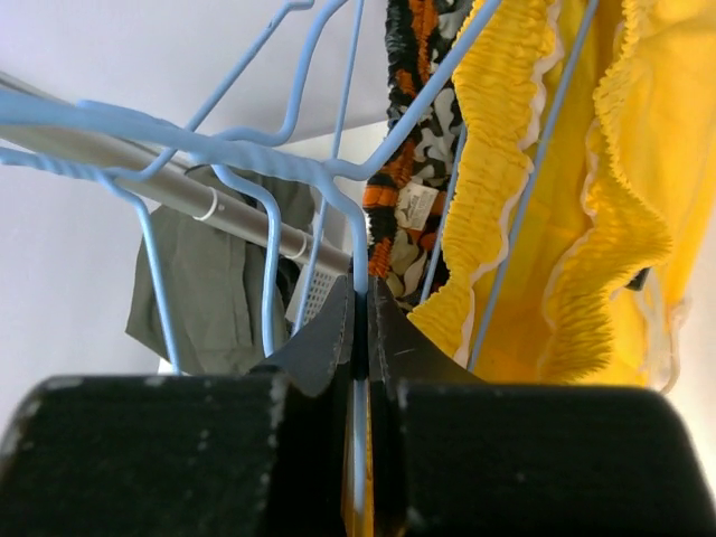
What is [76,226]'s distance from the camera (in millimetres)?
786

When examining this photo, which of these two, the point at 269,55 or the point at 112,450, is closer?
the point at 112,450

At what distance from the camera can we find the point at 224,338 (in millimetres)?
473

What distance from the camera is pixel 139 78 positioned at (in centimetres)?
54.2

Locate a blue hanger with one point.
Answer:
[308,169]

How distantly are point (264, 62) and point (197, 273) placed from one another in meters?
0.254

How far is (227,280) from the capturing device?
48.5 cm

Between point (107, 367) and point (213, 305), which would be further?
point (107, 367)

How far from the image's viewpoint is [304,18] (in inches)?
16.87

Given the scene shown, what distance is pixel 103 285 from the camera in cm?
82.1

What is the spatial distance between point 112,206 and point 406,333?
90.5 cm

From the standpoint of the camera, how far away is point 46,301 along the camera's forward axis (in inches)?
28.97

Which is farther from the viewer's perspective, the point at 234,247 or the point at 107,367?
the point at 107,367

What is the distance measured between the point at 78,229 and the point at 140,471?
0.904 metres

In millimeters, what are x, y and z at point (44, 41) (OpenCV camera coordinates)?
(-356, -267, 497)

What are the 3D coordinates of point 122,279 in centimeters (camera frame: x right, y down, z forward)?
(-45.4, 1.1, 85.2)

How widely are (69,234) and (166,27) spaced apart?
482 mm

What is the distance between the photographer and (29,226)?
0.722 meters
